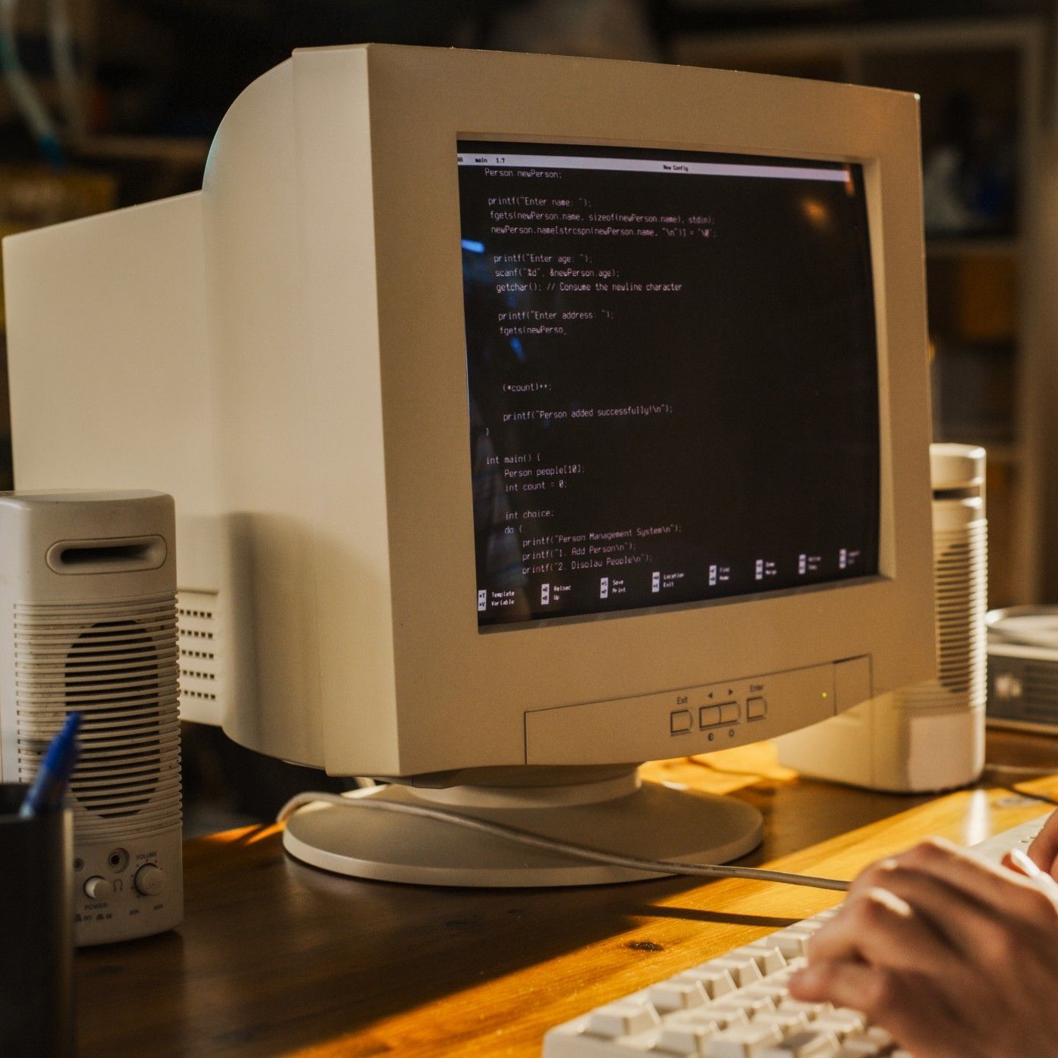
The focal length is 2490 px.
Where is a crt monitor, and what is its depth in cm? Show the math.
Position in the image: (514, 434)
Opposite edges: (12, 363), (926, 484)
Apparent span = sqrt((926 - 12)^2 + (484 - 363)^2) = 922 px
Physical span: about 44.8 cm
Distance = focal length * physical span / apparent span = 2490 * 44.8 / 922 = 121.0 cm
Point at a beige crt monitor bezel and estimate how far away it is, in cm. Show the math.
Position in the image: (428, 414)
Opposite edges: (517, 763), (618, 66)
Apparent span = sqrt((618 - 517)^2 + (763 - 66)^2) = 704 px
Physical span: about 33.0 cm
Distance = focal length * physical span / apparent span = 2490 * 33.0 / 704 = 116.7 cm
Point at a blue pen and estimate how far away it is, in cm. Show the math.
Position in the image: (55, 770)
Opposite edges: (35, 814), (78, 713)
Apparent span = sqrt((78 - 35)^2 + (814 - 713)^2) = 110 px
Physical span: about 4.2 cm
Distance = focal length * physical span / apparent span = 2490 * 4.2 / 110 = 95.1 cm
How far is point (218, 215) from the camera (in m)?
1.209
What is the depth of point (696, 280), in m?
1.236
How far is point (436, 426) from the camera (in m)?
1.138
